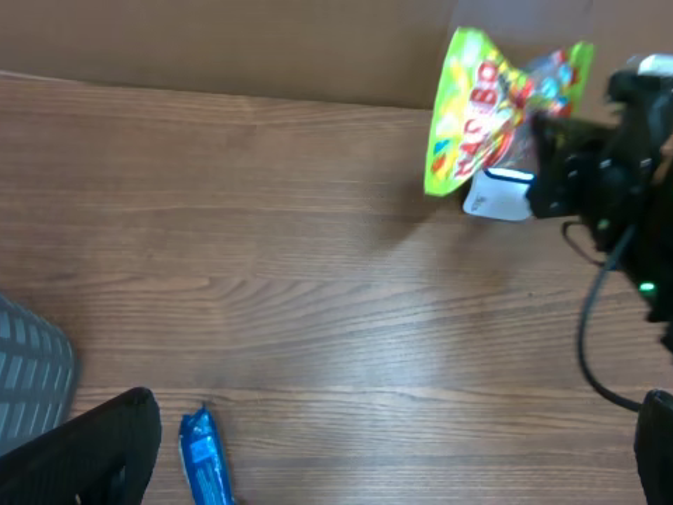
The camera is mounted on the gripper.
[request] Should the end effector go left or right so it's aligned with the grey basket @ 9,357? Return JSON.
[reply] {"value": "left"}
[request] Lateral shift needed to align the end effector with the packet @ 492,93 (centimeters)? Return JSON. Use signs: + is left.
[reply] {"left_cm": -8.7}
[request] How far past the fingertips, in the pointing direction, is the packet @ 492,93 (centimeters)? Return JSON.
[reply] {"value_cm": 35.9}
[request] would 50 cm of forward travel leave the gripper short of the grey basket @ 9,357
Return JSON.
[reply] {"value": false}
